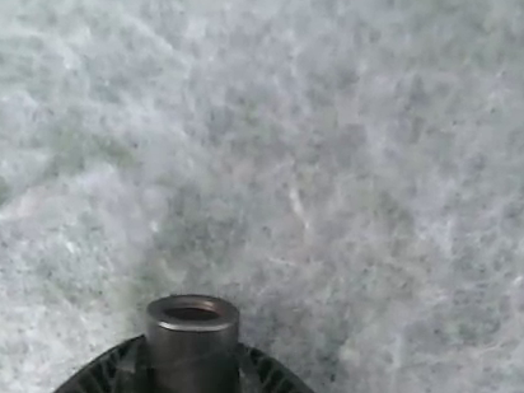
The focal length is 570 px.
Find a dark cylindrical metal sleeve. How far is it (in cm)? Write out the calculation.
Position in the image: (193, 330)
Endpoints: (152, 390), (235, 391)
Size in the image = sqrt((235 - 152)^2 + (391 - 390)^2) = 83 px
Physical size ≈ 1.6 cm
Depth = focal length * physical size / size in the image = 570 * 1.6 / 83 = 11.0 cm
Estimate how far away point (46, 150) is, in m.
0.113
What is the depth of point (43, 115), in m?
0.112
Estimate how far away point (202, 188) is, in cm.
11.4
